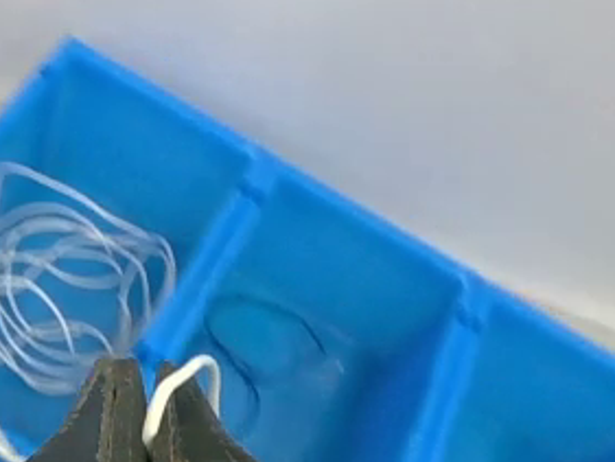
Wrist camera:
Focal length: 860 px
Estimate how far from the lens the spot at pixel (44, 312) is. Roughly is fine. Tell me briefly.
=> 21 inches from the camera.
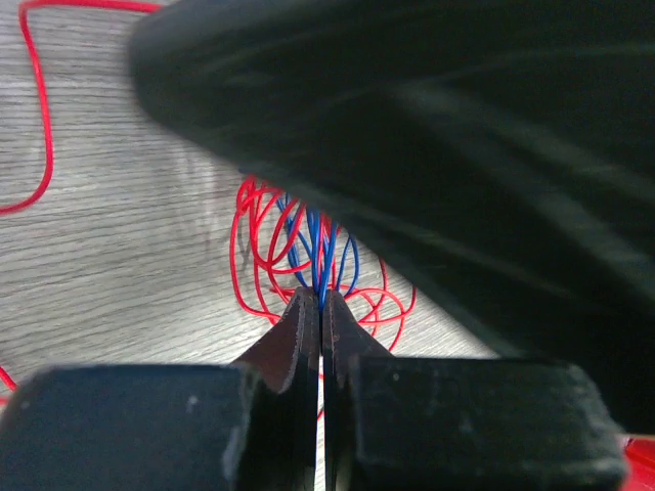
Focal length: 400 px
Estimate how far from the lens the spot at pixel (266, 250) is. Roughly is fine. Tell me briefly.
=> 7 inches from the camera.
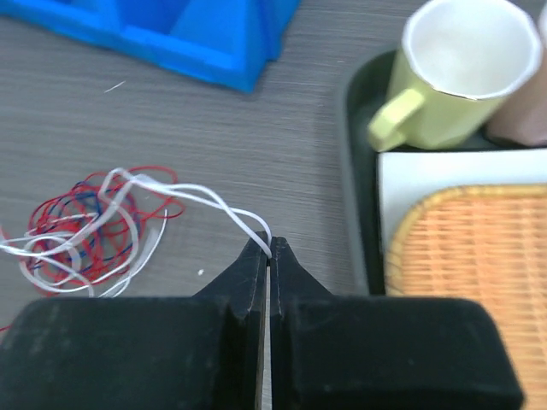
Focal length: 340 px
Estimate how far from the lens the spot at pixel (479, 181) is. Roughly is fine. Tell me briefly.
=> 10 inches from the camera.
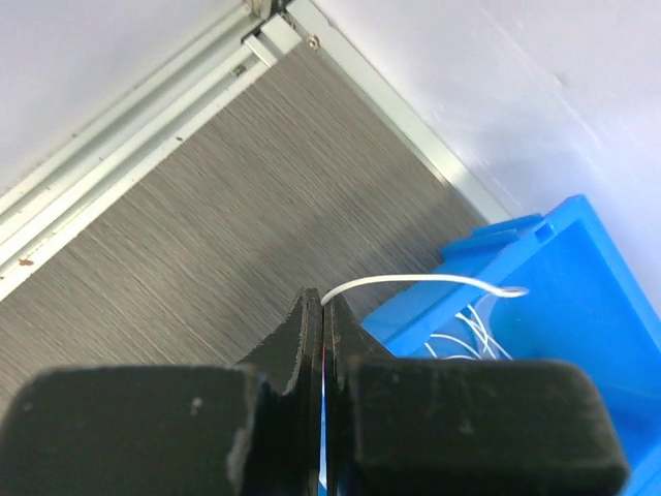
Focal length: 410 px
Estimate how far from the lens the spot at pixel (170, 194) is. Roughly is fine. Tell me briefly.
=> 11 inches from the camera.
